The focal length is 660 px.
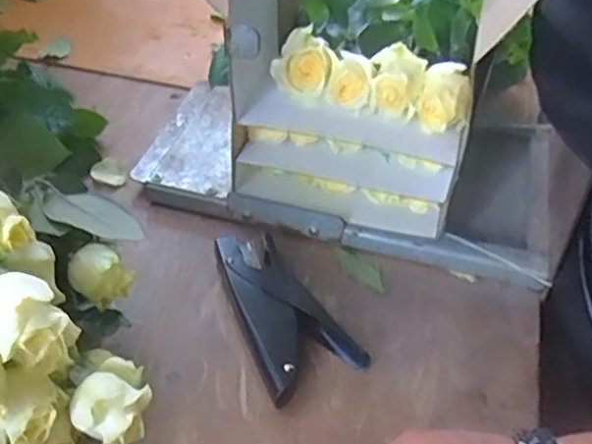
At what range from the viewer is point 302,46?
55.2 cm

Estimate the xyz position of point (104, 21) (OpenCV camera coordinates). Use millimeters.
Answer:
(-260, -273, 885)

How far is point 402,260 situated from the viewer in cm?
56.6

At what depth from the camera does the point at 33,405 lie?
14.25 inches

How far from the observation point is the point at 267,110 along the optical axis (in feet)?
1.791

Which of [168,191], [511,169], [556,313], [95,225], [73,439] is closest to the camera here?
[73,439]

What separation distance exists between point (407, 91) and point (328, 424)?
25.6 cm

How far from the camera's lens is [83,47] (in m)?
0.827

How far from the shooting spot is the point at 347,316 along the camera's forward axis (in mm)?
528

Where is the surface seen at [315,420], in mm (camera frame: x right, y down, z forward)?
(13, 136, 451)

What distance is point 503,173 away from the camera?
65.8cm

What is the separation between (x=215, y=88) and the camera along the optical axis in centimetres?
72.4

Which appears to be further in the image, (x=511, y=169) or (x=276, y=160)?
(x=511, y=169)

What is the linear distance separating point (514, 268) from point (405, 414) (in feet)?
0.526

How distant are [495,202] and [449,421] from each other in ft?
0.756

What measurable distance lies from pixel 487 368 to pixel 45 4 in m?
0.757

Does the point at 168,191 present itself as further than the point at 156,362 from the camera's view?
Yes

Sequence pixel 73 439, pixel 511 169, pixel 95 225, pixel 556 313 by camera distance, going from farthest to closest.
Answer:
pixel 511 169 > pixel 556 313 > pixel 95 225 > pixel 73 439

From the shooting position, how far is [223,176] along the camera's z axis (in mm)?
603

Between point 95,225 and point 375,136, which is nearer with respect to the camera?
point 95,225

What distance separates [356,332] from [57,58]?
53.4 cm

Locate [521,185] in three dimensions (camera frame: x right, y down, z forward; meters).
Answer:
(0.201, -0.032, 0.641)

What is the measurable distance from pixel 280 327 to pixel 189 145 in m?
0.239
